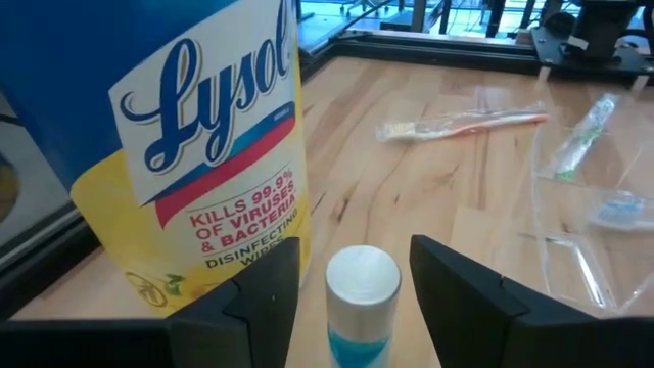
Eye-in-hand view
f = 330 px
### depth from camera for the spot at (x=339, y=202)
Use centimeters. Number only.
26.0

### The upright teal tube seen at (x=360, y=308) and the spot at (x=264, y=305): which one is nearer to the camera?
spot at (x=264, y=305)

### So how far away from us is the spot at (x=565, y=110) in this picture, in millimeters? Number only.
372

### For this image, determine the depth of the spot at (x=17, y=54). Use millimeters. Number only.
87

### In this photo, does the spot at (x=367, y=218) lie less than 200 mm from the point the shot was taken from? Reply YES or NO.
NO.

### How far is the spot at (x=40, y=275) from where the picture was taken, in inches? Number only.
8.0

